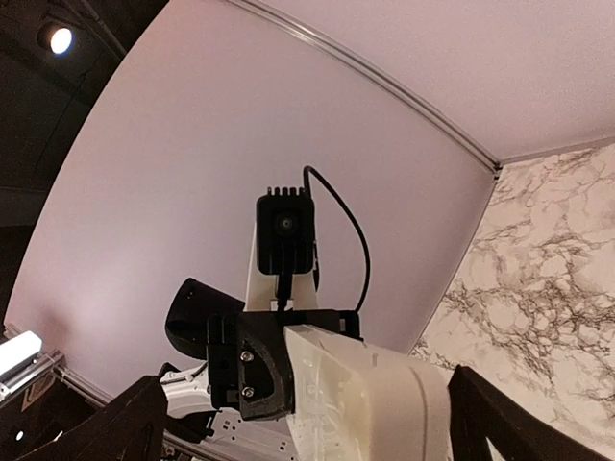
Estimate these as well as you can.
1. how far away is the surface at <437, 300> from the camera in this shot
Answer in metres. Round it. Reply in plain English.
Approximately 0.71 meters.
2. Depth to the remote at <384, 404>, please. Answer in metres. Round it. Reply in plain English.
It's about 0.04 meters away.
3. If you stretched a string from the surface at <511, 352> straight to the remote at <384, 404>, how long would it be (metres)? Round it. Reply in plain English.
About 0.53 meters, straight-line.
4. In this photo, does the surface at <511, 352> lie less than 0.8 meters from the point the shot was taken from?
Yes
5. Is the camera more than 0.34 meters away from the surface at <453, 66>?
Yes
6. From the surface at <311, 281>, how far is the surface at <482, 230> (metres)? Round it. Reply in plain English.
That's roughly 0.61 meters.
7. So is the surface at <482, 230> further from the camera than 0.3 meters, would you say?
Yes
